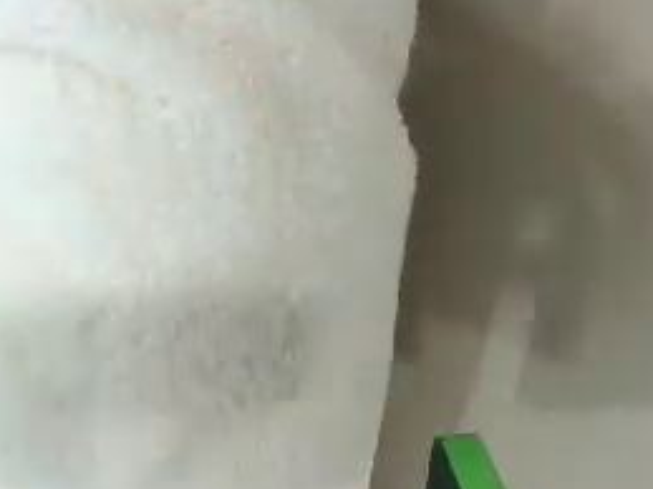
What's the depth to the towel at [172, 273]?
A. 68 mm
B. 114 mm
B

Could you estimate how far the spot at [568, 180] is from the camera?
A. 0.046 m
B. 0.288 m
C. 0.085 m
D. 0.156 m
D

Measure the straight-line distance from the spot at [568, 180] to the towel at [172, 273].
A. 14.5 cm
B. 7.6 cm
B

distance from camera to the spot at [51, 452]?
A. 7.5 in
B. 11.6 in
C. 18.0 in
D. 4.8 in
D

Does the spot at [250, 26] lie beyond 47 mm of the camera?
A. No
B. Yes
B

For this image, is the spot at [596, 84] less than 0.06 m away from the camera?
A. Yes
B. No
B

